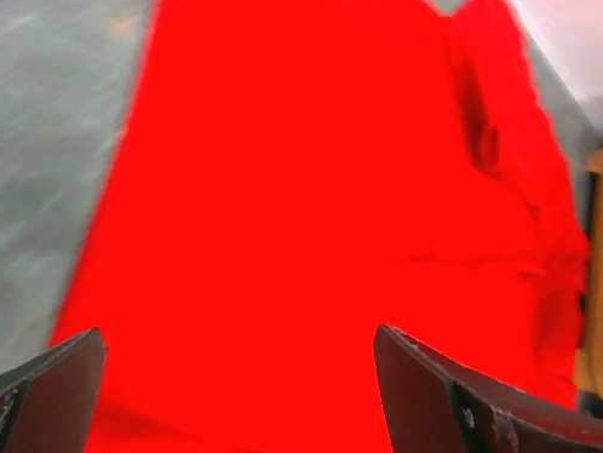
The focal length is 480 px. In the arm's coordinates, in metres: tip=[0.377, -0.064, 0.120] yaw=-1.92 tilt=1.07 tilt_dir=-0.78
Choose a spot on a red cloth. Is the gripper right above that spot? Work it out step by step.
Red cloth: pixel (328, 176)
Where the gripper would land: (111, 325)
Error right in the image: about 0.147 m
Error up in the image: about 0.095 m
Image right, in the arm's axes = (cos(yaw), sin(yaw)) = (cos(-1.92), sin(-1.92)) = (-0.342, -0.940)
Image up, in the arm's axes = (-sin(yaw), cos(yaw)) = (0.940, -0.342)
Move = error right * image right + error up * image up = 0.147 * (-0.342, -0.940) + 0.095 * (0.940, -0.342) = (0.039, -0.171) m
Goal = tip + move = (0.377, -0.064) + (0.039, -0.171) = (0.416, -0.235) m
Distance to move = sqrt(0.039^2 + (-0.171)^2) = 0.175 m
Lined up (within 0.02 m)? 0.175 >= 0.02, so no
